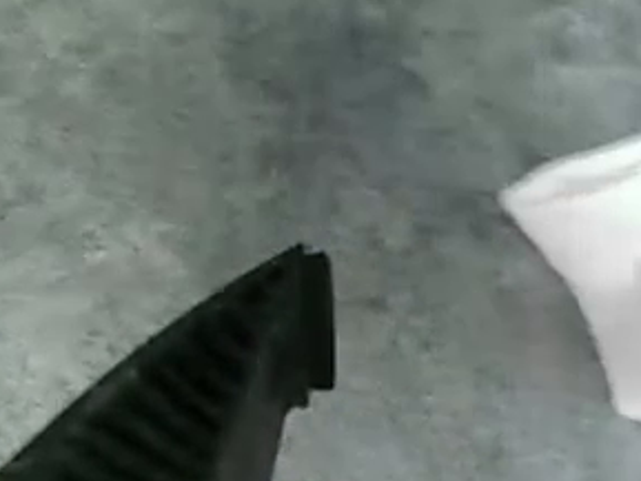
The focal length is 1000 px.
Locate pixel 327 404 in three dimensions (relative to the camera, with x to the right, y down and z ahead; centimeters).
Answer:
(0.1, 2.7, 16.8)

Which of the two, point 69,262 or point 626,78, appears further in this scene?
point 69,262

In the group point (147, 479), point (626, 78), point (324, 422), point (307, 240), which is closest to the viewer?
point (147, 479)

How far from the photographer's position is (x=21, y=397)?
178mm

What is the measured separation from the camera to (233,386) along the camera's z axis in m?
0.110

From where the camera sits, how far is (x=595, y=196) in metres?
0.132

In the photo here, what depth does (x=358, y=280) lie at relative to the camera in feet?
0.488

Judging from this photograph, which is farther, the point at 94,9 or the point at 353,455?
the point at 353,455

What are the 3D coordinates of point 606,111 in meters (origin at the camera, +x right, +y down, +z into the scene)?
(0.036, -0.016, 0.123)

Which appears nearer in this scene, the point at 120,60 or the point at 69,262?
the point at 120,60

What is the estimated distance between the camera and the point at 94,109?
0.134 m

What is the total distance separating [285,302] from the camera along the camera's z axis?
0.409ft

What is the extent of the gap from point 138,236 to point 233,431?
51 millimetres

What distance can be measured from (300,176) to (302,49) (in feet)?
0.066

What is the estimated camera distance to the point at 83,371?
17.1 cm

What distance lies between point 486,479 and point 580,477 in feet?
0.051

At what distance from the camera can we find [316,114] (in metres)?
0.130

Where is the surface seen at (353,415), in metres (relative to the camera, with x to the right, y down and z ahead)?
(0.006, 0.029, 0.169)

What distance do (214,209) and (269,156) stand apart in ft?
0.043

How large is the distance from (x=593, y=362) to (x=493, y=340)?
1.6cm

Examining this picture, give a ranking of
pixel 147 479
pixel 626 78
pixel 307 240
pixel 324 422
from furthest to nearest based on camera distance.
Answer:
pixel 324 422 > pixel 307 240 > pixel 626 78 > pixel 147 479

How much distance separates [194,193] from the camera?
14.2 cm

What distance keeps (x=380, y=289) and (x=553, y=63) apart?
4.5cm
